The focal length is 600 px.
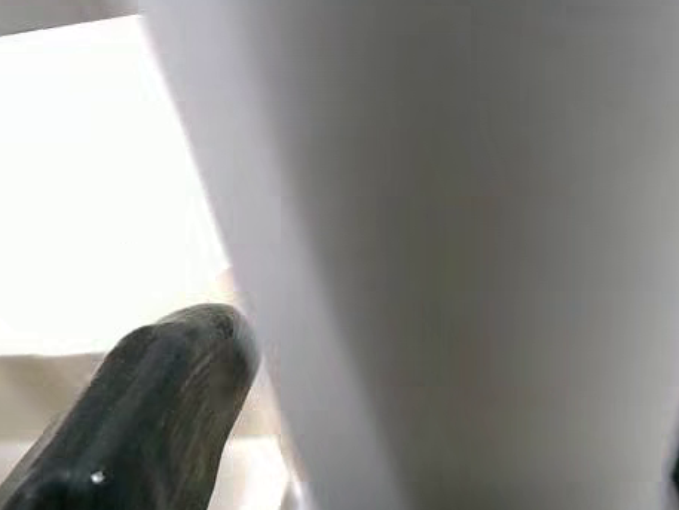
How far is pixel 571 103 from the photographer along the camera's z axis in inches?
2.03

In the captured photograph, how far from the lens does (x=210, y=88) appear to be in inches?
2.49

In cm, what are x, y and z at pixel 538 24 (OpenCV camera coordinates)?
(1.6, -1.9, 4.8)

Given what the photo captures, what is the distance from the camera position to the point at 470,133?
52 millimetres

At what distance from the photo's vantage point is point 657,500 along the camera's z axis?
70 mm

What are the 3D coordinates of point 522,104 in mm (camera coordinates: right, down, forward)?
(16, -13, 51)

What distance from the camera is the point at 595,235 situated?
59 mm

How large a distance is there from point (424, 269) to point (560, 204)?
15 millimetres

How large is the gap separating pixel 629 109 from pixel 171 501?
66mm

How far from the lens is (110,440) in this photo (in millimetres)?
64

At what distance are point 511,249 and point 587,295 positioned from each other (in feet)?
0.039

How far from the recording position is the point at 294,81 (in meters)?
0.054

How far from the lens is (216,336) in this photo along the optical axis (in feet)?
0.277

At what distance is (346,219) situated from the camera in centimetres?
6.1

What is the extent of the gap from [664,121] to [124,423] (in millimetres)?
63

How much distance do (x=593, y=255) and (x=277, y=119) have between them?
35mm

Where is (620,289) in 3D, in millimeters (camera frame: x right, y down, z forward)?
(31, 4, 63)

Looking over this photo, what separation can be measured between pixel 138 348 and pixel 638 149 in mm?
65

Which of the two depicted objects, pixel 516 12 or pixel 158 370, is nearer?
pixel 516 12
